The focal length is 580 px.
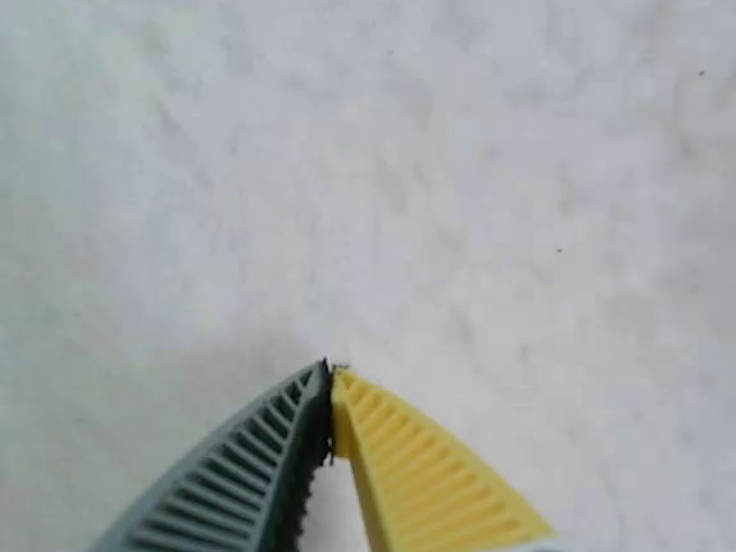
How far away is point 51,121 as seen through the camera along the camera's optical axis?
0.500ft

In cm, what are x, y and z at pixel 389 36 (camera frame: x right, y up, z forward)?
(0.6, 6.3, 15.3)

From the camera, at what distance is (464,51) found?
151 millimetres

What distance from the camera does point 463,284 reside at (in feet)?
0.457

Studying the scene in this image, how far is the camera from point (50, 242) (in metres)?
0.145

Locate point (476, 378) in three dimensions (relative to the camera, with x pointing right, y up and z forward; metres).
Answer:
(0.025, -0.024, 0.135)

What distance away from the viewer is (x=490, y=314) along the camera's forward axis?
0.137 meters

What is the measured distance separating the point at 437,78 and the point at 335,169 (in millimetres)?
36

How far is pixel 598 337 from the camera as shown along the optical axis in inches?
5.34

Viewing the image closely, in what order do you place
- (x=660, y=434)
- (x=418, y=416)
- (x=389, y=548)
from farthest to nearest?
(x=660, y=434)
(x=418, y=416)
(x=389, y=548)

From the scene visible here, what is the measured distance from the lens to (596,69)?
149 mm

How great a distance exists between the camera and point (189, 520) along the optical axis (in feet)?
0.280

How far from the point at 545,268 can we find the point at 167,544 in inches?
3.94

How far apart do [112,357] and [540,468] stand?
10.3 cm

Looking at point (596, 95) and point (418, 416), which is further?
point (596, 95)

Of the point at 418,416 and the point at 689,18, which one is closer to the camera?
the point at 418,416

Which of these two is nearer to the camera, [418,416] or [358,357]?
[418,416]

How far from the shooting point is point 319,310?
13.9cm

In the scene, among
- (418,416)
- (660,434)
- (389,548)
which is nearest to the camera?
(389,548)

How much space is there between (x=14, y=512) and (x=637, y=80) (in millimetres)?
183

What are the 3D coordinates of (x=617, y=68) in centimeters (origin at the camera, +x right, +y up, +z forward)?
(6.3, 5.3, 14.8)

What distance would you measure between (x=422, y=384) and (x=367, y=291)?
0.026 m
